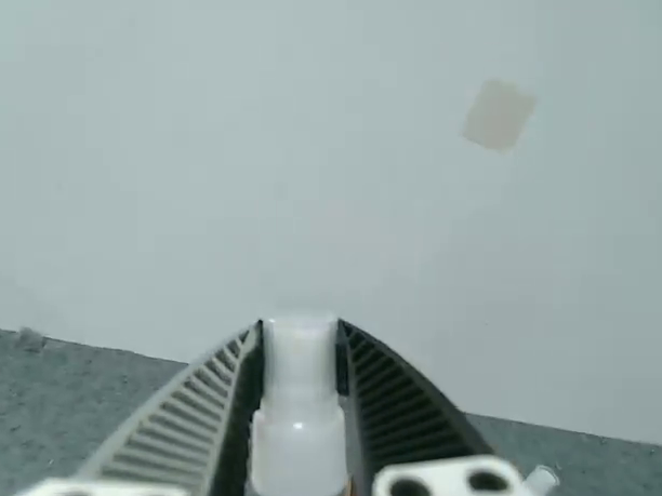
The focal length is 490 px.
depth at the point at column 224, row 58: 461 millimeters
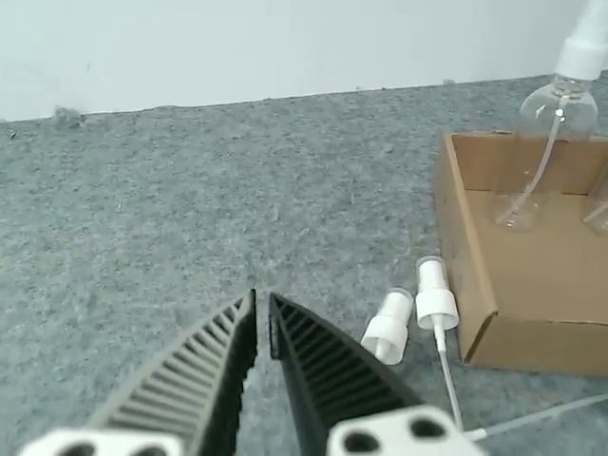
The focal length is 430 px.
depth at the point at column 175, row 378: 91 millimeters
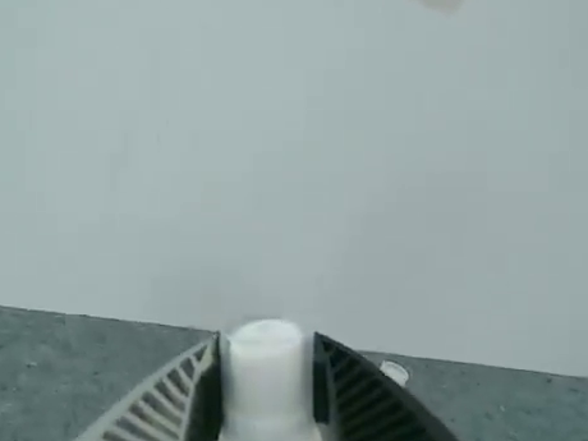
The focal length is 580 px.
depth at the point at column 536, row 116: 537 millimeters
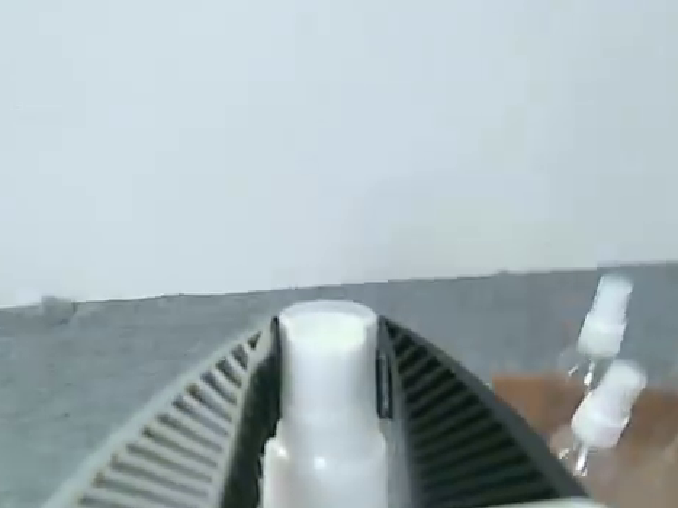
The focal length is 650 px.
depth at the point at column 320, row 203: 580 millimeters
